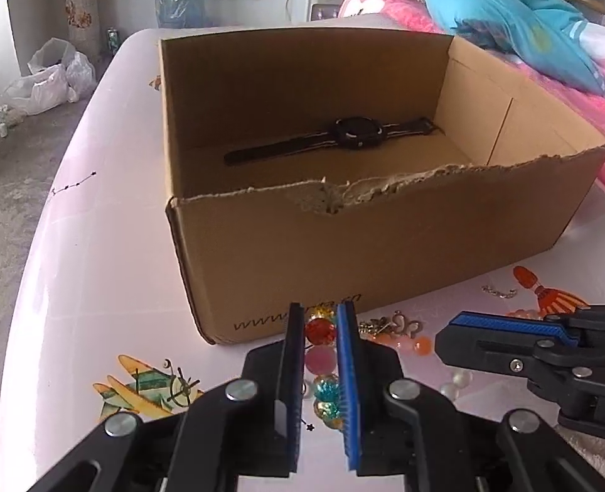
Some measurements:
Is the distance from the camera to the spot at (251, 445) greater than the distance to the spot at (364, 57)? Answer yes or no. no
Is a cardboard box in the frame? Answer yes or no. yes
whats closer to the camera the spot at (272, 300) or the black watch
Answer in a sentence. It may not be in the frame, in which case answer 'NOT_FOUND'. Between the spot at (272, 300) and the black watch, the one closer to the camera is the spot at (272, 300).
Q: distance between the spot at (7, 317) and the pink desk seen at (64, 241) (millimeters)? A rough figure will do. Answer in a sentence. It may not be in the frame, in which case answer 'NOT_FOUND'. As the crow flies, the spot at (7, 317) to the pink desk seen at (64, 241) is 689 millimetres.
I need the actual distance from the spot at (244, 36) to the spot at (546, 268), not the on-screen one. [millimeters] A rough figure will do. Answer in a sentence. The distance of the spot at (244, 36) from the spot at (546, 268) is about 325 millimetres.
